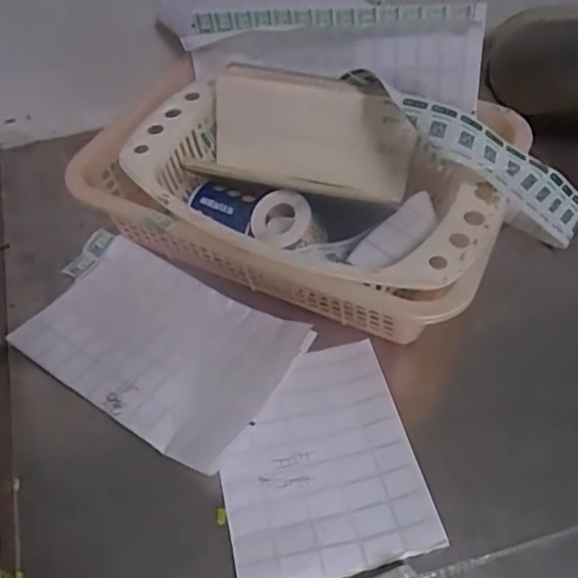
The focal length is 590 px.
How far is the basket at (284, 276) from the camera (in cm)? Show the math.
Edges: (79, 151), (474, 297)
True span ≈ 36.8 cm
Span in the image = sqrt((474 - 79)^2 + (297 - 151)^2) = 421 px
Distance = focal length * true span / span in the image = 590 * 36.8 / 421 = 51.6 cm
